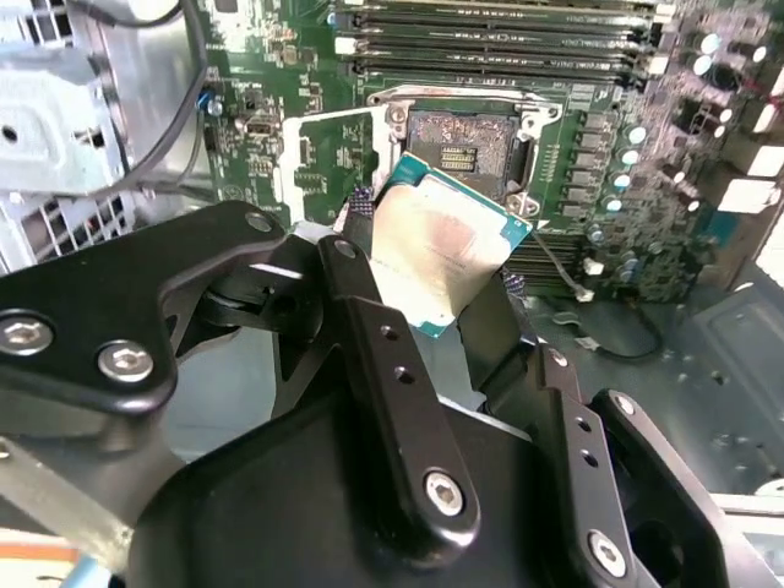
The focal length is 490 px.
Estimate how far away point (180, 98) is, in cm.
27.5
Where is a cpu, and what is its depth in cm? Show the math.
Location: (446, 240)
Endpoints: (373, 215), (486, 283)
Span in pixels = √((486 - 373)² + (283 - 215)²) = 132 px
Actual span ≈ 4.1 cm
Distance from the camera = focal length · actual span / span in pixels = 490 · 4.1 / 132 = 15.2 cm
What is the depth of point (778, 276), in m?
0.246
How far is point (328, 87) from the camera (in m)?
0.255
